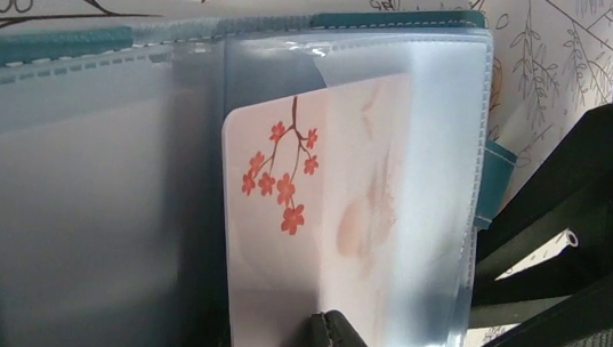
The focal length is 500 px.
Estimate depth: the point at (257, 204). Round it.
I'd say 8cm.
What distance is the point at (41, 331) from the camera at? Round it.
Somewhere near 7cm.
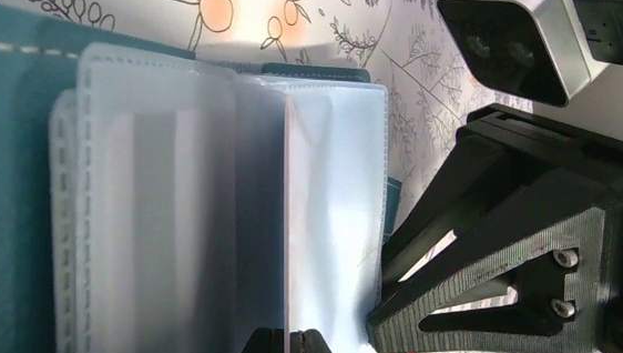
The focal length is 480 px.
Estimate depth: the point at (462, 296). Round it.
I'd say 16cm.
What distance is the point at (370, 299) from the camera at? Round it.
Somewhere near 15cm.
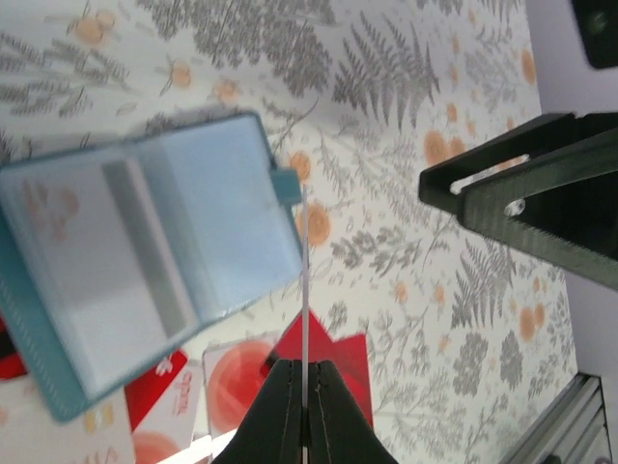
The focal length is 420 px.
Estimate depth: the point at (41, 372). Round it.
I'd say 16cm.
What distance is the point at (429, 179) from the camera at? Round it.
Somewhere near 19cm.
